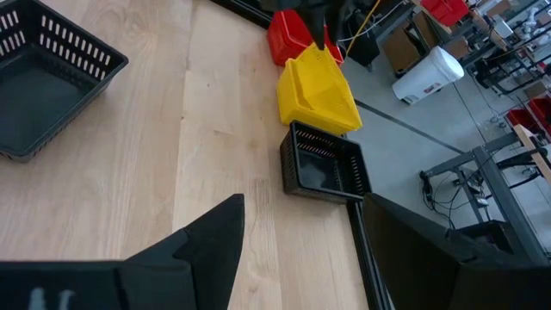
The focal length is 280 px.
Operator: checking depth order, the spot at pixel (493,217) or the spot at pixel (153,238) nearer the camera?
Robot: In the depth comparison of the spot at pixel (493,217) and the spot at pixel (153,238), the closer one is the spot at pixel (153,238).
Operator: checking depth order, the spot at pixel (386,77) or the spot at pixel (172,27) nearer the camera?
Robot: In the depth comparison of the spot at pixel (386,77) and the spot at pixel (172,27), the closer one is the spot at pixel (172,27).
Operator: checking depth order, the spot at pixel (196,77) or the spot at pixel (250,22) nearer the camera?
Robot: In the depth comparison of the spot at pixel (196,77) and the spot at pixel (250,22), the closer one is the spot at pixel (196,77).
Operator: Compute the depth of the spot at pixel (239,73) in camera coordinates.
Robot: The range from the camera to the spot at pixel (239,73) is 489 mm.
Operator: Now find how far the spot at pixel (239,73) is from the spot at pixel (250,22).
Robot: The distance separating the spot at pixel (250,22) and the spot at pixel (239,73) is roughly 167 mm.
Operator: The spot at pixel (196,77) and the spot at pixel (153,238): distance?
Robot: A straight line from the spot at pixel (196,77) to the spot at pixel (153,238) would be 250 mm long.
Operator: How far apart, point to point, are the spot at pixel (386,77) and the spot at pixel (172,27)?
Robot: Between the spot at pixel (386,77) and the spot at pixel (172,27), the distance is 3197 mm.
